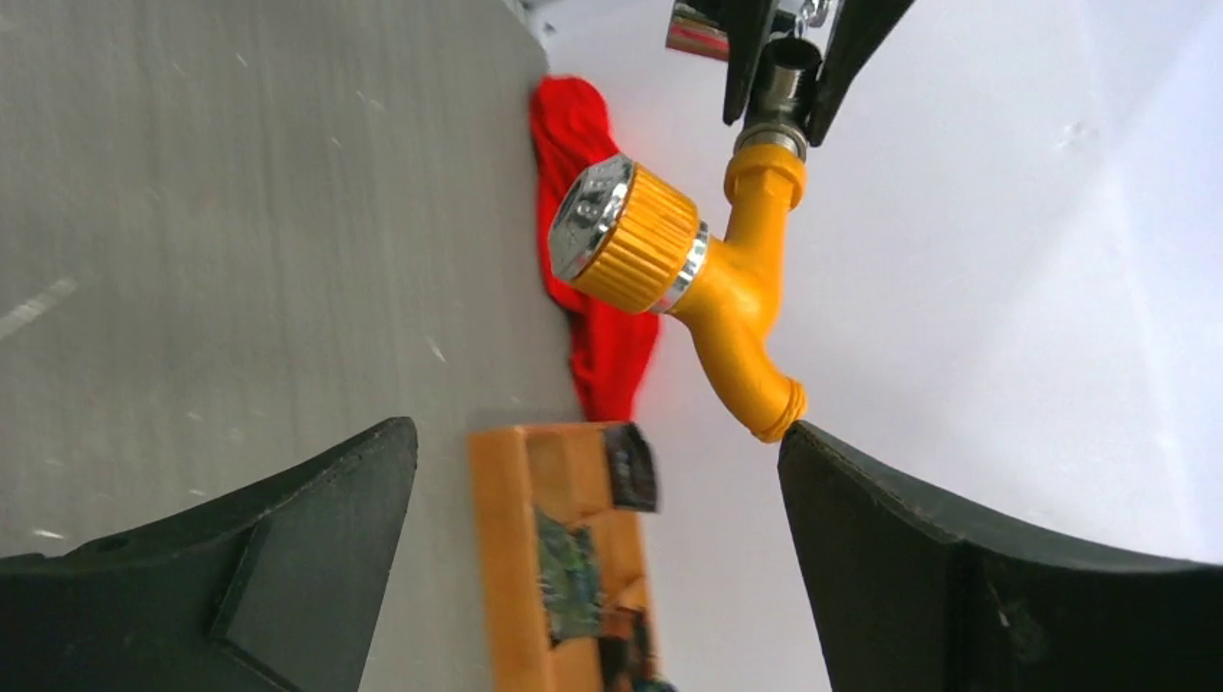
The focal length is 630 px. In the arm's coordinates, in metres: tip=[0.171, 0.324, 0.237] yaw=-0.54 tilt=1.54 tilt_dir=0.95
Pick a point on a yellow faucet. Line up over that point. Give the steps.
Yellow faucet: at (639, 255)
Going straight down, the gripper lands at: (2, 538)
Error right in the image ≈ -0.009 m (measured parallel to the ground, though from here the point appears right of the landing spot)
Error up in the image ≈ 0.042 m
Image right, in the arm's axes = (cos(yaw), sin(yaw)) = (cos(-0.54), sin(-0.54)) = (0.858, -0.514)
Image up, in the arm's axes = (-sin(yaw), cos(yaw)) = (0.514, 0.858)
Move = error right × image right + error up × image up = -0.009 × (0.858, -0.514) + 0.042 × (0.514, 0.858) = (0.014, 0.041) m
New position = tip + move = (0.171, 0.324) + (0.014, 0.041) = (0.185, 0.365) m
Distance to move = √(0.014² + 0.041²) = 0.043 m
Lined up before the move (within 0.02 m)? 0.043 ≥ 0.02, so no
